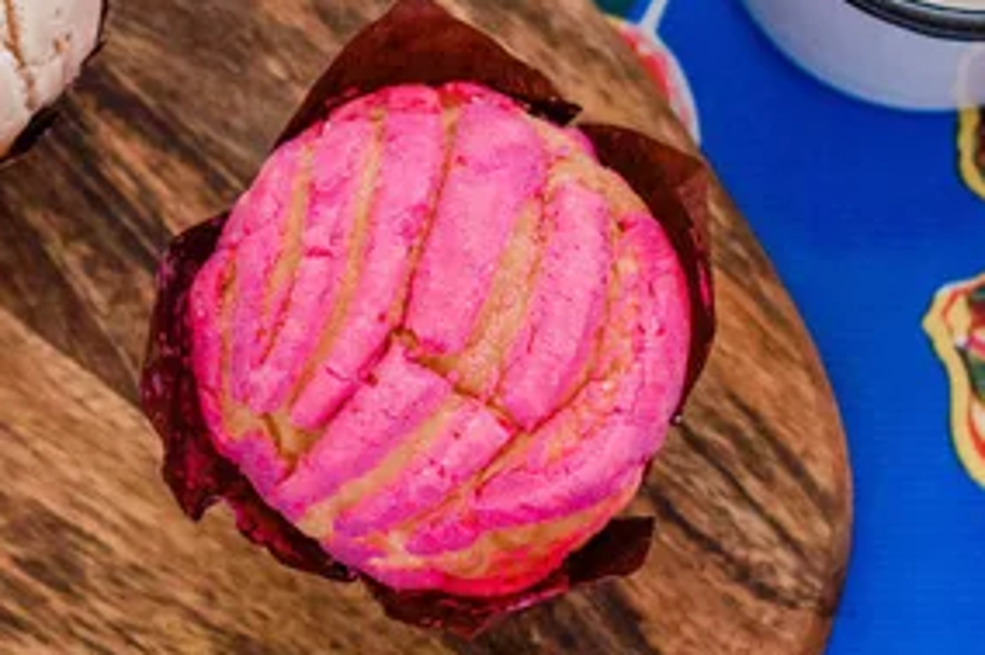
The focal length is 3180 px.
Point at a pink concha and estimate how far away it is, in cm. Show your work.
Position in the image: (442, 337)
Endpoints: (341, 109), (542, 577)
Size in pixels = √((542 - 341)² + (577 - 109)²) = 509 px
True size ≈ 7.9 cm
Depth = focal length · true size / size in pixels = 3180 · 7.9 / 509 = 49.4 cm
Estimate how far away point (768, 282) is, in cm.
54.4
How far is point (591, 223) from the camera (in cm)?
49.6
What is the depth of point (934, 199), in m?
0.563
